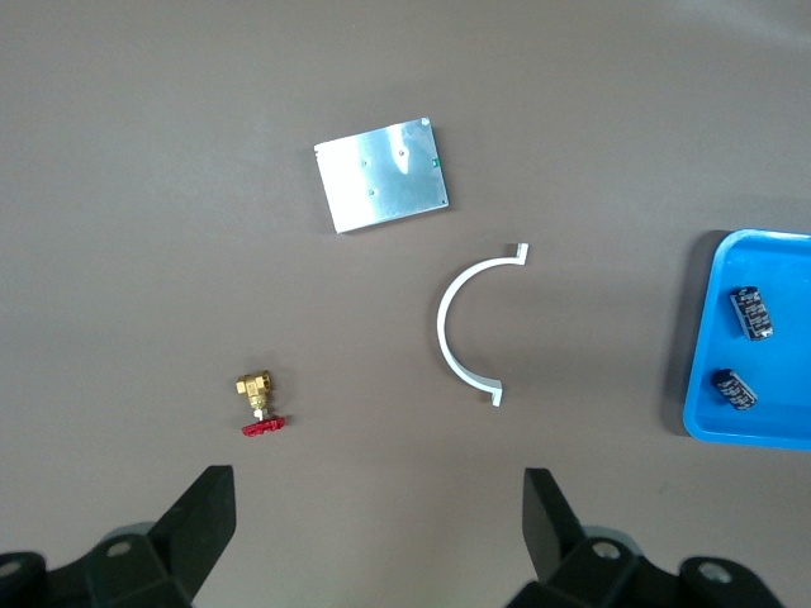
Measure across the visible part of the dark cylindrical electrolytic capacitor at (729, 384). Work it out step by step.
True size ≈ 5.5 cm
Opposite edges: (718, 372), (750, 407)
Size in the image = √((750 - 718)² + (407 - 372)²) = 47 px
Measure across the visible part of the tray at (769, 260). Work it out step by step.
True size ≈ 26.6 cm
Opposite edges: (747, 229), (747, 443)
Size in the image = 443 - 229 = 214 px
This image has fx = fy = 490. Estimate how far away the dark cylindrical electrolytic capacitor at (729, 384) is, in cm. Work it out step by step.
Distance from the camera = focal length × true size / size in the image = 490 × 5.5 / 47 = 57.3 cm
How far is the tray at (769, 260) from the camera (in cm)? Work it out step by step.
Distance from the camera = focal length × true size / size in the image = 490 × 26.6 / 214 = 60.9 cm
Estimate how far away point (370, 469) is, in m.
0.641
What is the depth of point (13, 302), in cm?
60.1
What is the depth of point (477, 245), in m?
0.595
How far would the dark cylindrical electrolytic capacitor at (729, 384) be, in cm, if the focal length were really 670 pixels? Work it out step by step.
Distance from the camera = focal length × true size / size in the image = 670 × 5.5 / 47 = 78.4 cm
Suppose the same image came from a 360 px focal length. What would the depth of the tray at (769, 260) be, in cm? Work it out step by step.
Distance from the camera = focal length × true size / size in the image = 360 × 26.6 / 214 = 44.7 cm
